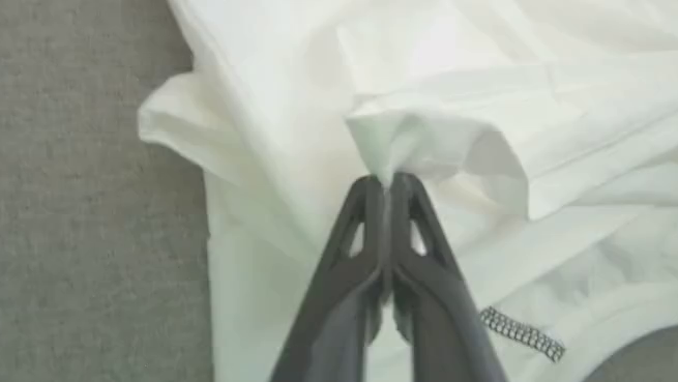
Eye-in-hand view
Question: what depth is the dark stitched seams at
Not visible? Then just say 'NOT_FOUND'.
Answer: 0.197 meters

